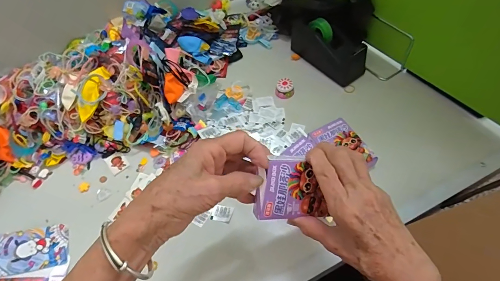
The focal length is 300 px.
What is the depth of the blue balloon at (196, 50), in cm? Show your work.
Endpoints: (179, 37), (212, 61)
Physical span ≈ 8.2 cm
Span in the image = √((212 - 179)² + (61 - 37)²) = 41 px
Distance from the camera = focal length × physical span / span in the image = 300 × 8.2 / 41 = 60.0 cm
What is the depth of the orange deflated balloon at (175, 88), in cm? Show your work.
Endpoints: (170, 72), (170, 104)
Physical span ≈ 5.3 cm
Span in the image = 104 - 72 = 32 px
Distance from the camera = focal length × physical span / span in the image = 300 × 5.3 / 32 = 49.7 cm
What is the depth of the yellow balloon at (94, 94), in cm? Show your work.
Endpoints: (104, 67), (81, 121)
Physical span ≈ 9.9 cm
Span in the image = √((104 - 81)² + (121 - 67)²) = 59 px
Distance from the camera = focal length × physical span / span in the image = 300 × 9.9 / 59 = 50.3 cm
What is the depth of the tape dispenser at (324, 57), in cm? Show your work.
Endpoints: (293, 23), (363, 73)
Physical span ≈ 16.6 cm
Span in the image = √((363 - 293)² + (73 - 23)²) = 86 px
Distance from the camera = focal length × physical span / span in the image = 300 × 16.6 / 86 = 57.9 cm
